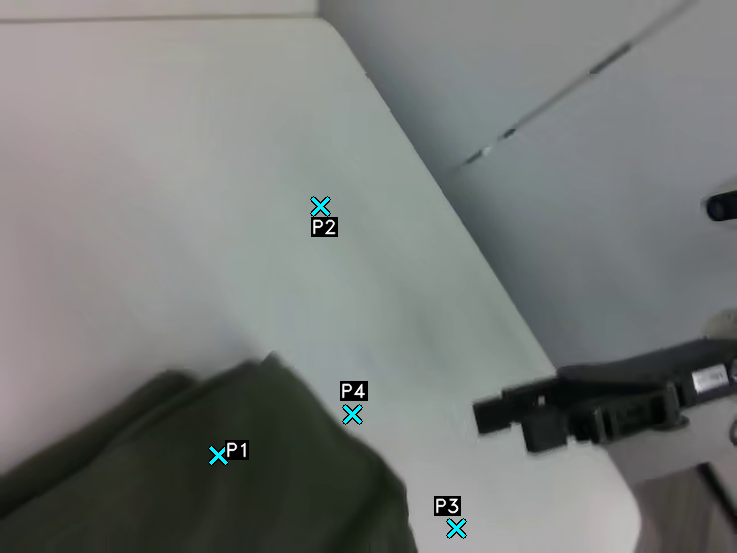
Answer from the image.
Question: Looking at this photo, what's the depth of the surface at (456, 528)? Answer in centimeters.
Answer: 48.6

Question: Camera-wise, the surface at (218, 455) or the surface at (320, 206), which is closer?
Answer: surface at (218, 455)

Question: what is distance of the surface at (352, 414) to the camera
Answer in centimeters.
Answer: 46.5

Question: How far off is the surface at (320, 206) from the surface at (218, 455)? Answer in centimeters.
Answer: 26.3

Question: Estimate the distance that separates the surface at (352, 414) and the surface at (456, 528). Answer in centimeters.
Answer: 11.1

